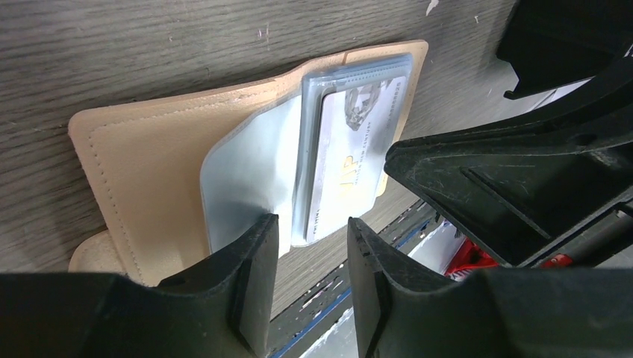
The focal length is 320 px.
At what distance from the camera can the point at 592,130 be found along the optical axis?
128 millimetres

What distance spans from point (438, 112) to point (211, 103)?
0.642ft

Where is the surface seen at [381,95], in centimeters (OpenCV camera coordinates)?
(3.1, -4.0, 15.0)

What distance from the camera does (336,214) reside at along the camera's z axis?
17.8 cm

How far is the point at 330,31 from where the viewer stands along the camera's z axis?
4.89 inches

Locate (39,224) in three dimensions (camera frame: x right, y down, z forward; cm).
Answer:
(-7.5, 1.2, 8.6)

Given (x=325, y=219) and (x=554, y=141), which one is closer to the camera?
(x=554, y=141)

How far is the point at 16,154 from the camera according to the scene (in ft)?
0.24

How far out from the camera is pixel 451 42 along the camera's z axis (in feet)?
0.66

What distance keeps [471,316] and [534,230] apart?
5.49 inches

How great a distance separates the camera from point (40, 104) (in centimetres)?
7.3

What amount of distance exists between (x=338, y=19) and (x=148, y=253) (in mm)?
111

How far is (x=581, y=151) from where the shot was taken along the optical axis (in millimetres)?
124

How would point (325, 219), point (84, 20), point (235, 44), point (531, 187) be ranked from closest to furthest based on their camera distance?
1. point (84, 20)
2. point (235, 44)
3. point (531, 187)
4. point (325, 219)

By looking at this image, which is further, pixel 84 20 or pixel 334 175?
pixel 334 175

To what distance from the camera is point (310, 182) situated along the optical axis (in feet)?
0.49

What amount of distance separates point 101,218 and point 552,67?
295mm
